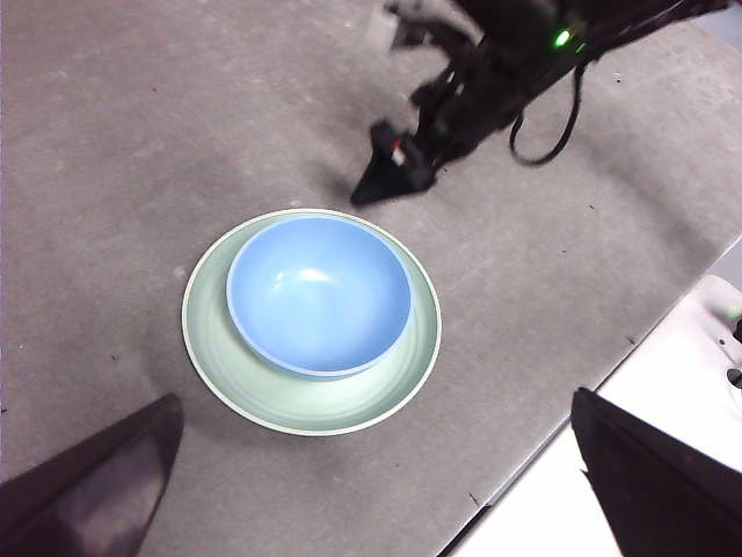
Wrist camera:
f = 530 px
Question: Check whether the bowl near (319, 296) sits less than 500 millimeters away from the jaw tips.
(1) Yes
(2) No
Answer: 1

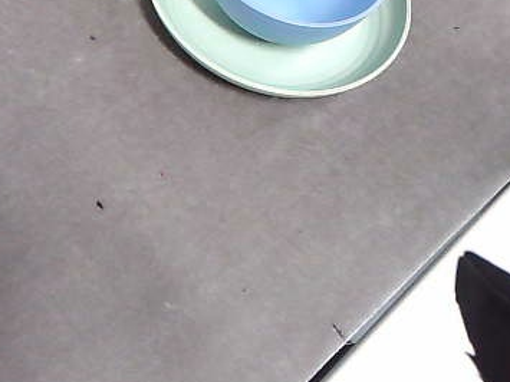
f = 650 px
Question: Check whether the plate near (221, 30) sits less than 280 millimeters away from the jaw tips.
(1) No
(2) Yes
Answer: 1

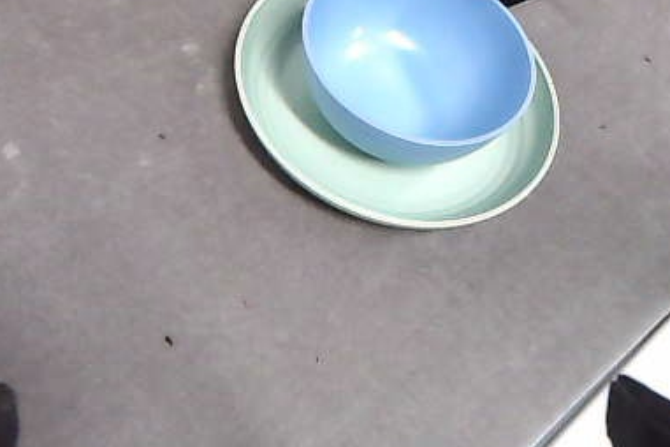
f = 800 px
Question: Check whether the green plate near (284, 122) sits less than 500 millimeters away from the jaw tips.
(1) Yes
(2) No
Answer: 1

